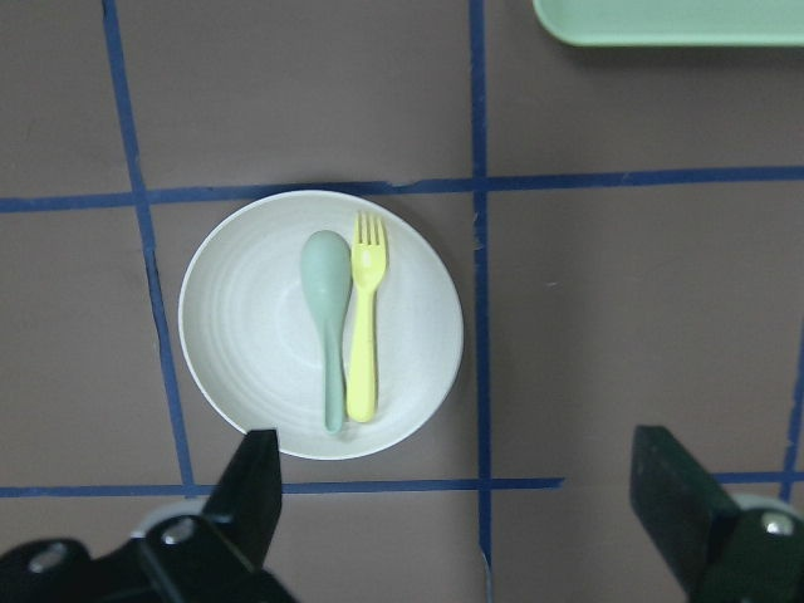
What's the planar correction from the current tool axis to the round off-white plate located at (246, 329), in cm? It's 14.1 centimeters left and 4.1 centimeters down in the gripper's frame.
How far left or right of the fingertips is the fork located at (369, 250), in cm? Roughly 4.7 centimeters left.
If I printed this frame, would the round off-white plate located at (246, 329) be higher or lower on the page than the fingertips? The round off-white plate located at (246, 329) is higher in the frame.
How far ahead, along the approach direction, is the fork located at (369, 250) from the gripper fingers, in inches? 10.3 inches ahead.
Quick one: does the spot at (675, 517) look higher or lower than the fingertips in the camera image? In the camera image, the spot at (675, 517) appears lower than the fingertips.
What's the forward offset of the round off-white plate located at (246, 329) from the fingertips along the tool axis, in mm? 273 millimeters from the fingertips.
